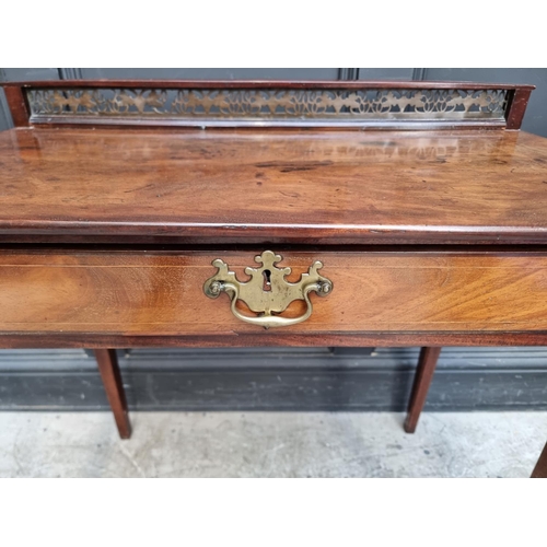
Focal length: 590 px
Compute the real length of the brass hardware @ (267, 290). 0.130 m
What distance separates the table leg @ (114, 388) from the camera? 1.007 m
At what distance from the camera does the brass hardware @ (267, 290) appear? 0.608 m
